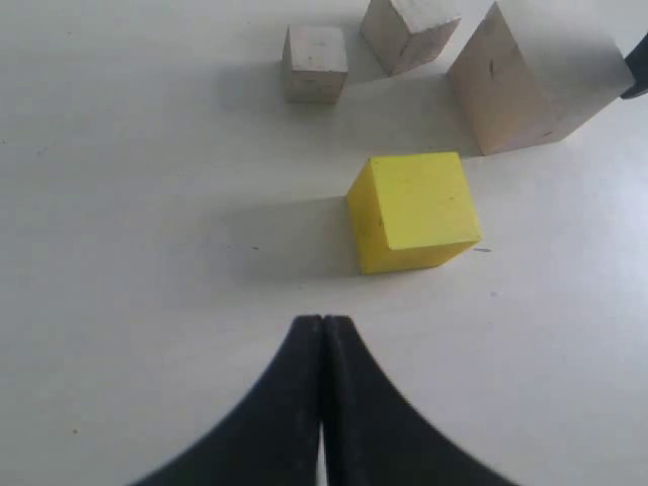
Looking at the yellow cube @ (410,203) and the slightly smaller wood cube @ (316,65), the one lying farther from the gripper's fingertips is the slightly smaller wood cube.
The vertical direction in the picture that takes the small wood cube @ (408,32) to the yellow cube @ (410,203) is down.
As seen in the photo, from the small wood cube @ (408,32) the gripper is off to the left.
